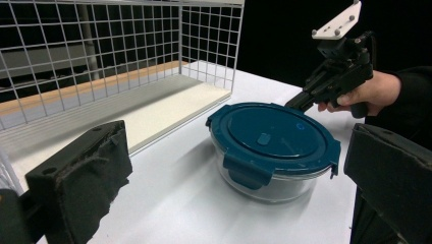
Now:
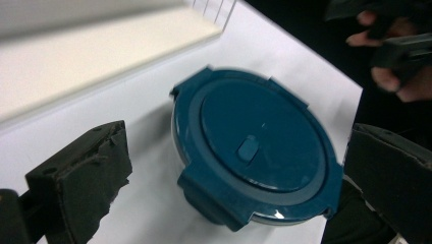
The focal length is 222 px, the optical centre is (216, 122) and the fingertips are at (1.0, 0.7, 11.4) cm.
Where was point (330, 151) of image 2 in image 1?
[327, 134]
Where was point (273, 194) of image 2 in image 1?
[288, 160]
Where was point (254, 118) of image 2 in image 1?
[264, 124]
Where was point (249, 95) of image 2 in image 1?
[257, 113]
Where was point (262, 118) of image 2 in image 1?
[270, 123]
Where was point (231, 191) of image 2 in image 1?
[256, 159]
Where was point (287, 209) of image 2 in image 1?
[301, 165]
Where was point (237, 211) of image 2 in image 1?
[263, 169]
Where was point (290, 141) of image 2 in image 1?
[294, 132]
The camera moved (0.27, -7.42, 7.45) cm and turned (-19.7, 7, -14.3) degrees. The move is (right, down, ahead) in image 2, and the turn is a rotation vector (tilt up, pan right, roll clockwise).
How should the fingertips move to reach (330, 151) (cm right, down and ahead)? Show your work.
In image 1: (327, 134)
Lens distortion: small
With the camera's turn undone = (327, 134) rotated by (19.7, -7, 14.3) degrees = (300, 82)
Shift in y = 82 - 151 = -69 px
Pixels from centre = 82 - 122 = -40 px
Depth = (focal length * move down - pixels from centre * move ahead) / shift = (222 * (-7.42) - (-40) * 7.45) / (-69) = (-1647.24 - (-298)) / (-69) = -1349.24 / (-69) = 19.6 cm
Right of the camera ≈ 10.2 cm
Down from the camera ≈ 2.7 cm
Offset = (right, down, depth) - fingertips = (10.2, 2.7, 19.6) - (1.0, 0.7, 11.4) = (9.2, 2.0, 8.2) cm
Is that point where the fingertips would close? no
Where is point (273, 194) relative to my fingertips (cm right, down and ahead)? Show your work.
In image 1: (288, 160)
Lens distortion: small
With the camera's turn undone = (288, 160) rotated by (19.7, -7, 14.3) degrees = (257, 96)
Shift in y = 96 - 194 = -98 px
Pixels from centre = 96 - 122 = -26 px
Depth = (focal length * move down - pixels from centre * move ahead) / shift = (222 * (-7.42) - (-26) * 7.45) / (-98) = (-1647.24 - (-193.7)) / (-98) = -1453.54 / (-98) = 14.8 cm
Right of the camera = (x - centre x) * depth / focal length = (273 - 216) * 14.8 / 222 = 3.8 cm
Down from the camera = (y - centre y) * depth / focal length = (194 - 122) * 14.8 / 222 = 4.8 cm
Offset = (right, down, depth) - fingertips = (3.8, 4.8, 14.8) - (1.0, 0.7, 11.4) = (2.8, 4.1, 3.4) cm
Is that point where the fingertips would close? no
